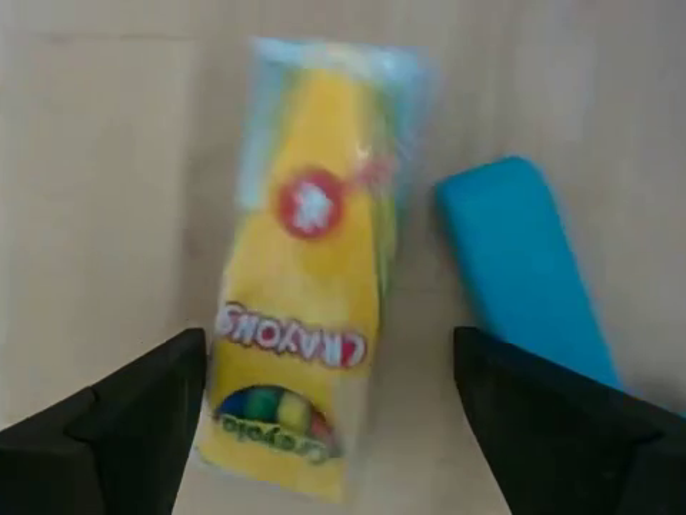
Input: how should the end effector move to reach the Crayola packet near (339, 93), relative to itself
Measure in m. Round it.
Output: Estimate: 0.00 metres right, 0.06 metres up and 0.00 metres back.
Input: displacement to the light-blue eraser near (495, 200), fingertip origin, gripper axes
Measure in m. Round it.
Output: Looks like 0.03 metres right, 0.04 metres up and 0.01 metres back.
